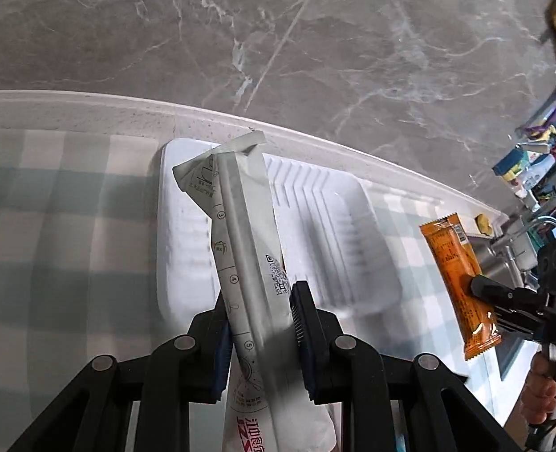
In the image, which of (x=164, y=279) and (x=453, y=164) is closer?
(x=164, y=279)

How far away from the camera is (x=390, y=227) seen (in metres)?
0.51

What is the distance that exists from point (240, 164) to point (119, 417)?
10.1 cm

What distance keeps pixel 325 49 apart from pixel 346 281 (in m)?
0.31

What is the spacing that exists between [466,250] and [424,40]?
0.27 m

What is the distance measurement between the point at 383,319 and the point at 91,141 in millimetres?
474

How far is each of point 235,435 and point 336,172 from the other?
1.364ft

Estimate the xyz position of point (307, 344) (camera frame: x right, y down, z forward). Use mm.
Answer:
(9, 37, 80)

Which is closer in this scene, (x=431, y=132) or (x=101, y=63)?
(x=101, y=63)

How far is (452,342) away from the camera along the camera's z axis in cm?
43.7

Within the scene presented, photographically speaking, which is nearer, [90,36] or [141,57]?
[90,36]

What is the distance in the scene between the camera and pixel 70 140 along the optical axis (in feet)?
0.85

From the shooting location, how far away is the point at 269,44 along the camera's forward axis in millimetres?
246

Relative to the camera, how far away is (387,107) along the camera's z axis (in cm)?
38.0

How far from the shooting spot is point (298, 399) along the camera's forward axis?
8.9cm

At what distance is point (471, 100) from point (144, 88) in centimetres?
54.9

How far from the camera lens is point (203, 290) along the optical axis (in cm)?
27.8

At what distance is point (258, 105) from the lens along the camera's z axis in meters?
0.32

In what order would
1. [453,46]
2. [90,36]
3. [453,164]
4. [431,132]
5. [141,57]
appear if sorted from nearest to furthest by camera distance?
[90,36], [141,57], [453,46], [431,132], [453,164]

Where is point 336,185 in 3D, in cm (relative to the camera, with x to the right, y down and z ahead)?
(9.9, -6.9, 46.0)

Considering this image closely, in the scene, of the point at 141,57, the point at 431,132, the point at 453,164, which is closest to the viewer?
the point at 141,57

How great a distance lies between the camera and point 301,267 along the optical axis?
0.36 m

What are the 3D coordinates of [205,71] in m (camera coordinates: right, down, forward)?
(-0.076, -0.165, 0.257)
